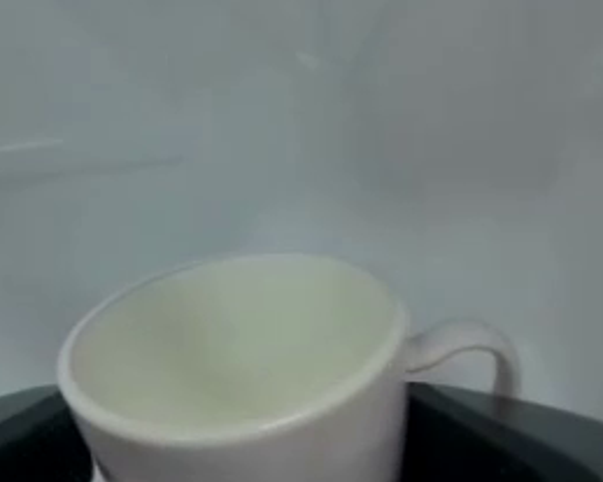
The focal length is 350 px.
sensor-to-point at [187, 105] distance:
17.1 cm
the point at [80, 115] vs the point at [303, 61] nearer:
the point at [80, 115]
Euclidean distance the point at [129, 129] to the point at [459, 12]:
17.3 cm
the point at [236, 26] depth (from camera):
16.8 cm
the point at [308, 19] depth value:
16.4 cm
est. distance the point at [187, 105] to the point at [80, 115]:
5.6 cm
measured depth of the point at [459, 12]:
14.6 cm
distance the point at [303, 61] to the point at [308, 19]:
2.2 cm
